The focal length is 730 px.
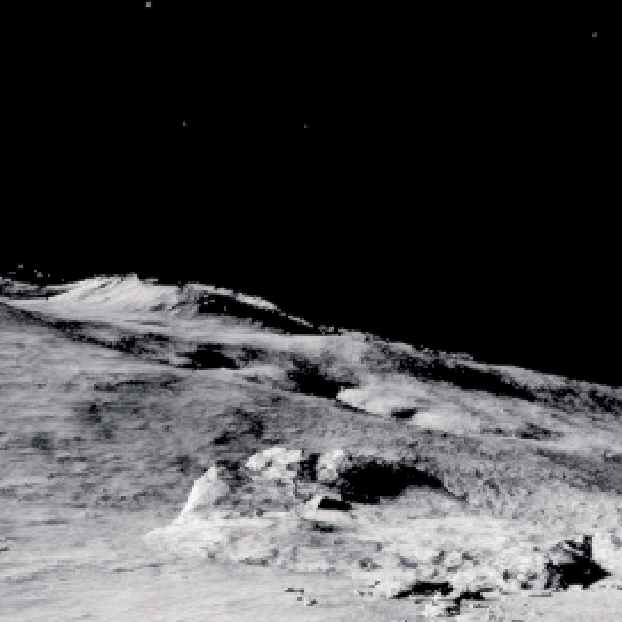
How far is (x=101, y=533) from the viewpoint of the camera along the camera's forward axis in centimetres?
3397

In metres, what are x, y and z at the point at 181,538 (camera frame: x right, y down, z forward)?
(-5.97, 10.85, 32.99)

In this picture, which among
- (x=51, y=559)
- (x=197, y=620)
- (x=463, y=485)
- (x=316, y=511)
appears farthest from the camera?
(x=463, y=485)

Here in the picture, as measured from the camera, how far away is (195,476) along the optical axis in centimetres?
5836

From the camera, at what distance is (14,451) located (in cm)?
5489

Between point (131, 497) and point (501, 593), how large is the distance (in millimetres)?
28447

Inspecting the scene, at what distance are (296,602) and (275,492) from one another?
2364 cm

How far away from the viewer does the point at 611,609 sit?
21.8 meters

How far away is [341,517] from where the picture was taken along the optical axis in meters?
41.9

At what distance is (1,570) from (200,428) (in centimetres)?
5367

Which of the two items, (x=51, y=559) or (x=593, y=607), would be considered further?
(x=51, y=559)

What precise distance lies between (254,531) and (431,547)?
27.6 feet

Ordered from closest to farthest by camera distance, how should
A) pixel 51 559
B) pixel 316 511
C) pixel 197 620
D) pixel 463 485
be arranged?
pixel 197 620 < pixel 51 559 < pixel 316 511 < pixel 463 485

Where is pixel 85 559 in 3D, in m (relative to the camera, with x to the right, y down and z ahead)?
(-8.54, 9.67, 27.03)

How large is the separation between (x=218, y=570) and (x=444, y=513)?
73.7ft

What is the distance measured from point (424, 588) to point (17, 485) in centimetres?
2905

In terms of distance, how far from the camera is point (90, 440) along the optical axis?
63.7 metres

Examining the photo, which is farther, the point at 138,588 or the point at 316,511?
the point at 316,511

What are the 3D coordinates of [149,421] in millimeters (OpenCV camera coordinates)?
(-16714, 12303, 75547)

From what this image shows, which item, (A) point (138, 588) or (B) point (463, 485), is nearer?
(A) point (138, 588)

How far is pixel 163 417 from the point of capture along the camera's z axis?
78.7 meters

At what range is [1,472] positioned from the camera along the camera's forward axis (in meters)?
47.8

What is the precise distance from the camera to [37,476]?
48.3 m
